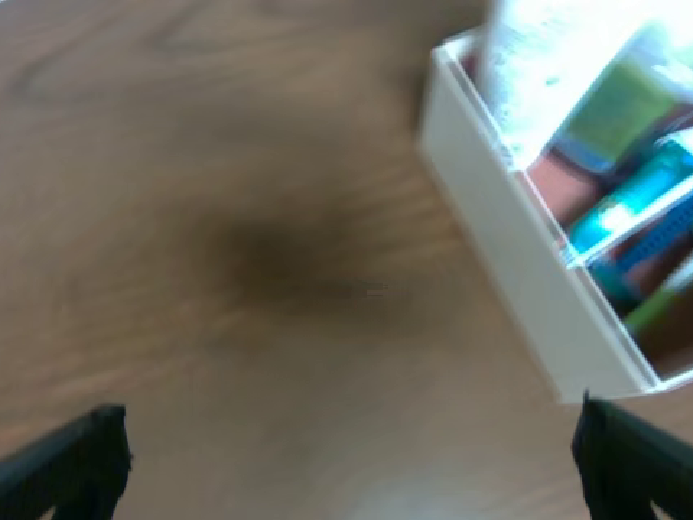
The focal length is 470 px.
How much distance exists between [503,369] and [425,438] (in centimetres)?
6.1

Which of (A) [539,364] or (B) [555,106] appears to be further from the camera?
(A) [539,364]

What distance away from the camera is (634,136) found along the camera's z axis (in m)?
0.26

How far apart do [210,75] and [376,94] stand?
124 millimetres

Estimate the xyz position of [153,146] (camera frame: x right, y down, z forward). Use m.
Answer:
(-0.135, -0.080, 0.328)

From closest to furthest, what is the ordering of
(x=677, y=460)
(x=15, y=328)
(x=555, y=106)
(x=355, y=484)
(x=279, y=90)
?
(x=677, y=460)
(x=555, y=106)
(x=355, y=484)
(x=15, y=328)
(x=279, y=90)

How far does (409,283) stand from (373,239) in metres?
0.04

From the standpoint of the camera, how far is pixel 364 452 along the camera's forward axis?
0.855 feet

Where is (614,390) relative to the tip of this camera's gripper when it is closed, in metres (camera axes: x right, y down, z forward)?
(0.121, 0.024, 0.112)

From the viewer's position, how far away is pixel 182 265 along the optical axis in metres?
0.30

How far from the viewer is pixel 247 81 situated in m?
0.34

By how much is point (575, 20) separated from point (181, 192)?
24.6cm

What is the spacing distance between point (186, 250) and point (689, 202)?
0.31 metres

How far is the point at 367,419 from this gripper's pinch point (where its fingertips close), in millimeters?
181

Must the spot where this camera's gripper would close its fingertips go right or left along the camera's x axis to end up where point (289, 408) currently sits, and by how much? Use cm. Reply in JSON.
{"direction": "left", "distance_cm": 3.1}

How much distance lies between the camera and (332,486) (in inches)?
10.05

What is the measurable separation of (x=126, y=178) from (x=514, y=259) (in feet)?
0.84

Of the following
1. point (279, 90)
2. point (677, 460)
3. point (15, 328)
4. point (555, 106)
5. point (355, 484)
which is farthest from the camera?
point (279, 90)

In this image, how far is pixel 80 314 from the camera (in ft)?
0.95

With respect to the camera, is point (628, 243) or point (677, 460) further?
point (628, 243)

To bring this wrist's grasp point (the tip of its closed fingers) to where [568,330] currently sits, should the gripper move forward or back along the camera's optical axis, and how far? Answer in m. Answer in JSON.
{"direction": "forward", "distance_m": 0.130}

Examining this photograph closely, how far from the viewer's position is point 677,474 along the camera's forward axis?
6.4cm

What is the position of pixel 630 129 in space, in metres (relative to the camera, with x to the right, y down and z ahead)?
(0.156, -0.072, 0.256)

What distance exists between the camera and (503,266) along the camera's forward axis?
272 mm

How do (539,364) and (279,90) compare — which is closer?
(539,364)

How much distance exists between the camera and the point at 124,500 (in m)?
0.25

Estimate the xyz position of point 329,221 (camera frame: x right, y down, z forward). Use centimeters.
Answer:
(-1.1, -2.5, 30.7)
